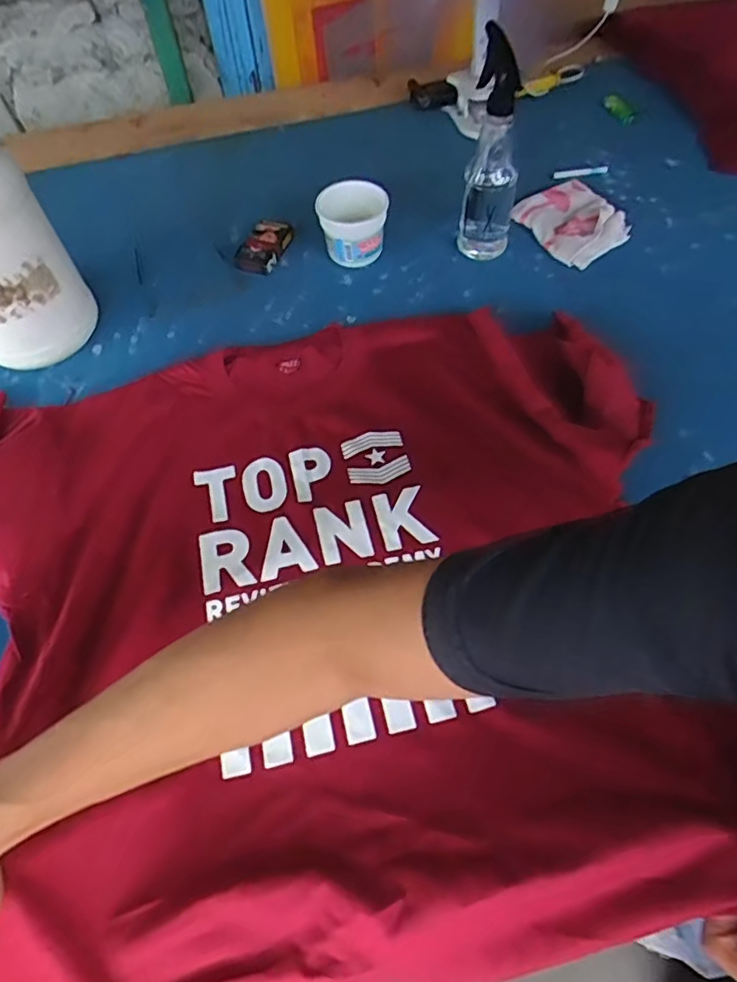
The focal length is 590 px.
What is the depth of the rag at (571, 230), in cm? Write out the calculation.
Edges: (542, 190), (606, 253)
Real span ≈ 12.8 cm
Span in pixels = sqrt((606 - 542)^2 + (253 - 190)^2) = 90 px
Distance from the camera = focal length * real span / span in pixels = 590 * 12.8 / 90 = 83.9 cm
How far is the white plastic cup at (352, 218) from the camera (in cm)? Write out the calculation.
Edges: (353, 179), (353, 269)
Real span ≈ 12.1 cm
Span in pixels = 269 - 179 = 90 px
Distance from the camera = focal length * real span / span in pixels = 590 * 12.1 / 90 = 79.3 cm
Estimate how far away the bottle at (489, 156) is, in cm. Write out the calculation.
Edges: (508, 38), (478, 261)
Real span ≈ 28.2 cm
Span in pixels = sqrt((508 - 478)^2 + (261 - 38)^2) = 225 px
Distance from the camera = focal length * real span / span in pixels = 590 * 28.2 / 225 = 73.9 cm
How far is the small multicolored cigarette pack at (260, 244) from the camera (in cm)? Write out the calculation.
Edges: (283, 221), (246, 272)
Real span ≈ 8.9 cm
Span in pixels = sqrt((283 - 246)^2 + (272 - 221)^2) = 63 px
Distance from the camera = focal length * real span / span in pixels = 590 * 8.9 / 63 = 83.3 cm
